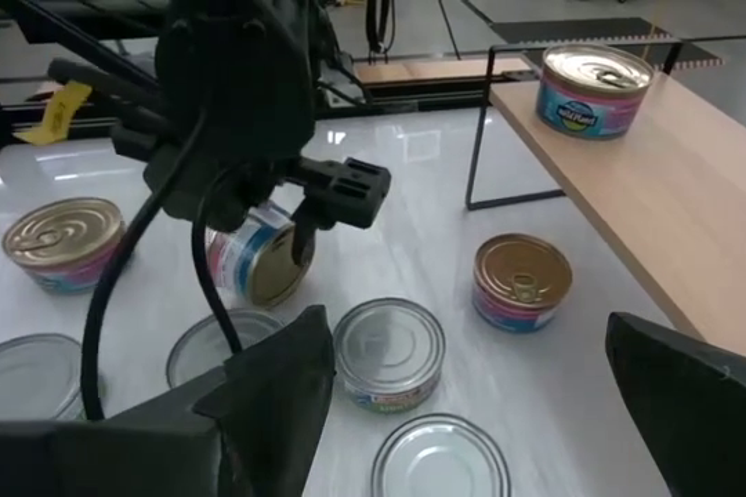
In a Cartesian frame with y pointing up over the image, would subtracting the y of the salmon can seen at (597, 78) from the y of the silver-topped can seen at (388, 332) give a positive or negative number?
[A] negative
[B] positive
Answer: [A]
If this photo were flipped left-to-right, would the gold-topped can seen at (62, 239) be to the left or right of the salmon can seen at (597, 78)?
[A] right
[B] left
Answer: [A]
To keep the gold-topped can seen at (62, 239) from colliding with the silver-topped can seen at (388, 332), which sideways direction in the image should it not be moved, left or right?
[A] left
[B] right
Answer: [B]
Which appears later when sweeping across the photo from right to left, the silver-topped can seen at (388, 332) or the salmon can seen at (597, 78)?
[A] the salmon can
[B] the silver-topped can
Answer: [B]
